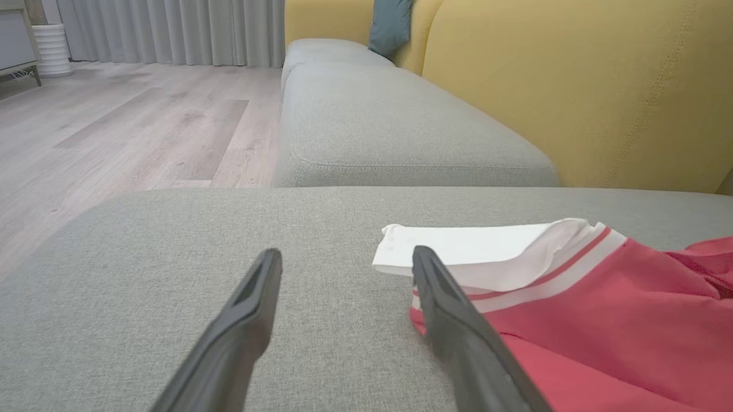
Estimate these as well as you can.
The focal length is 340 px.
How far does the point at (86,100) lie from the point of view of this shot (cm)? Just the number.
198.4

Estimate how far from the lens the grey seat at (387,125) is. (Unit: cm) Just the number.
71.0

Which is further into the scene, the point at (604,298) or the point at (395,73)?
point at (395,73)

Determine the distance from the grey seat at (387,125) to the point at (395,73). (Unit: cm) Just the number.
71.7

Which is more close to camera, the point at (55,177) or the point at (144,358)?
point at (144,358)

